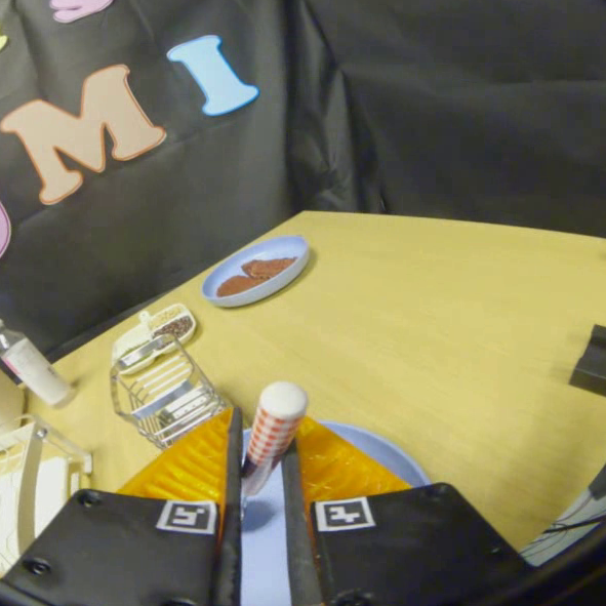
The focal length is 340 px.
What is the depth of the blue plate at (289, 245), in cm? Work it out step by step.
Actual size ≈ 21.0 cm
Edges: (205, 297), (308, 246)
Size in the image = √((308 − 205)² + (297 − 246)²) = 115 px
Distance from the camera = focal length × actual size ÷ size in the image = 340 × 21.0 ÷ 115 = 62.1 cm
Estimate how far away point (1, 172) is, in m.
0.618
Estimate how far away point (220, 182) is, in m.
0.865
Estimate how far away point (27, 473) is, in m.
0.191
